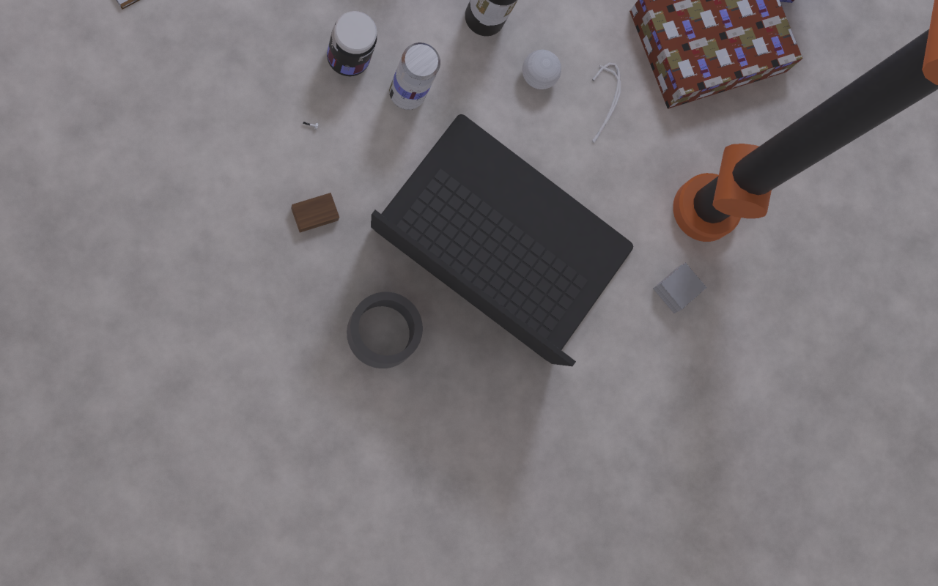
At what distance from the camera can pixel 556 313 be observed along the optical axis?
1925 millimetres

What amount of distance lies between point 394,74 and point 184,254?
38.3cm

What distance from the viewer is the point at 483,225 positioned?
1.929 metres

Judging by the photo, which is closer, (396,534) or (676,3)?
(396,534)

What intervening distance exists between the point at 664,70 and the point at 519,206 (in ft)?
0.983

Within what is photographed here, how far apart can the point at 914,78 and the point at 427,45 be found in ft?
2.247

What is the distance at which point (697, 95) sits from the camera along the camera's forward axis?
2011 millimetres

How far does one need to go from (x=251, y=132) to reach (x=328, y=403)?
39.5 cm

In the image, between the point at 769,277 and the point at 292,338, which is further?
the point at 769,277

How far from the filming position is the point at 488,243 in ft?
6.316

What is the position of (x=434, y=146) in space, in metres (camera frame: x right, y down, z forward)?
(-0.048, -0.208, 1.938)

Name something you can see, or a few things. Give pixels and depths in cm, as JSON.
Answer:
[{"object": "laptop", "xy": [503, 238], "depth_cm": 193.2}]

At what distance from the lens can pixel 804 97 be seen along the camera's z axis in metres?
2.077

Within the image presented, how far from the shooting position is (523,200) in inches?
76.70

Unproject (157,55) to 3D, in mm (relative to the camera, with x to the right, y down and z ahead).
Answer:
(-434, -331, 1899)

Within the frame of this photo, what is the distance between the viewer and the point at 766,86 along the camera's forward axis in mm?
2069

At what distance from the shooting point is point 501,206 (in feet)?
6.366
